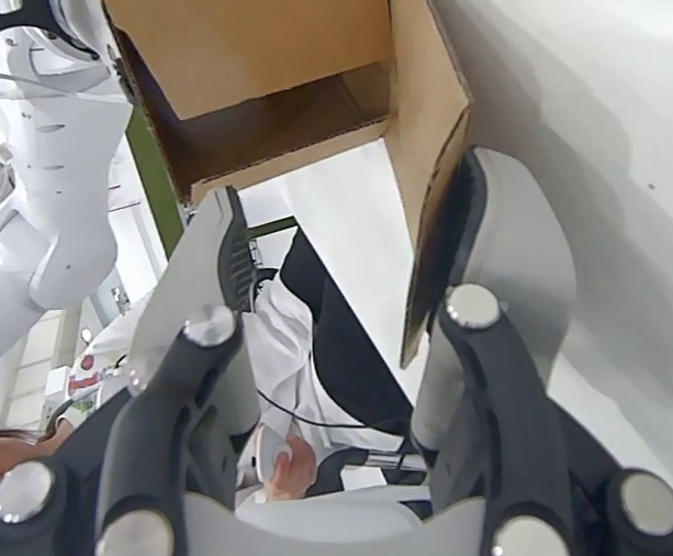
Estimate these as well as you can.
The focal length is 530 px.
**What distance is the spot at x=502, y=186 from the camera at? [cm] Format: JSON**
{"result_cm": 9.8}

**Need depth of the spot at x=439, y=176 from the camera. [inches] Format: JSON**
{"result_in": 4.2}

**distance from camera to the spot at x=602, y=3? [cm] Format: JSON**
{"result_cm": 7.2}

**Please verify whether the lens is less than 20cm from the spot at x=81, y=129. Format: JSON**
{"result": false}

